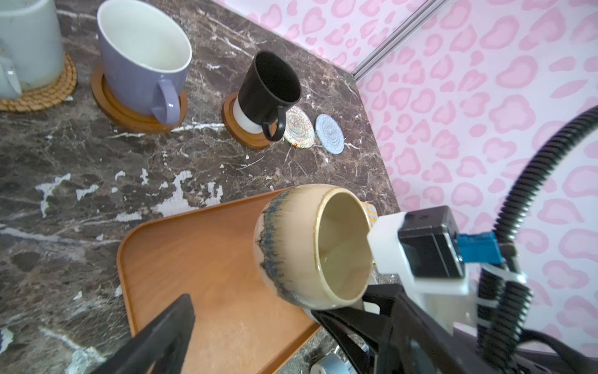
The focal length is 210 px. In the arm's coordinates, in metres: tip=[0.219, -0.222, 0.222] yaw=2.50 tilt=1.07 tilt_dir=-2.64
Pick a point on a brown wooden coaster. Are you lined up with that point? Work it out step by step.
Brown wooden coaster: pixel (50, 91)
Going straight down, the gripper lands at: (178, 303)
Gap right in the picture: about -0.176 m
Gap up in the picture: about 0.201 m
Picture right, in the arm's axes = (cos(yaw), sin(yaw)) = (cos(2.50), sin(2.50)) = (-0.801, 0.598)
Picture up, in the arm's axes = (-sin(yaw), cos(yaw)) = (-0.598, -0.801)
Move = gap right * picture right + gap up * picture up = -0.176 * (-0.801, 0.598) + 0.201 * (-0.598, -0.801) = (0.021, -0.266) m
Target = tip + move = (0.219, -0.222) + (0.021, -0.266) = (0.240, -0.488) m
Distance to move = sqrt(0.021^2 + (-0.266)^2) = 0.267 m
Lined up (within 0.02 m)? 0.267 >= 0.02, so no
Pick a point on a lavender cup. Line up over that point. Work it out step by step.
Lavender cup: pixel (144, 42)
Going straight down, the gripper lands at: (178, 303)
Gap right in the picture: about -0.112 m
Gap up in the picture: about 0.275 m
Picture right, in the arm's axes = (cos(yaw), sin(yaw)) = (cos(2.50), sin(2.50)) = (-0.801, 0.598)
Picture up, in the arm's axes = (-sin(yaw), cos(yaw)) = (-0.598, -0.801)
Move = gap right * picture right + gap up * picture up = -0.112 * (-0.801, 0.598) + 0.275 * (-0.598, -0.801) = (-0.075, -0.287) m
Target = tip + move = (0.219, -0.222) + (-0.075, -0.287) = (0.144, -0.509) m
Distance to move = sqrt((-0.075)^2 + (-0.287)^2) = 0.297 m
Lined up to begin with (within 0.02 m)? 0.297 >= 0.02, so no
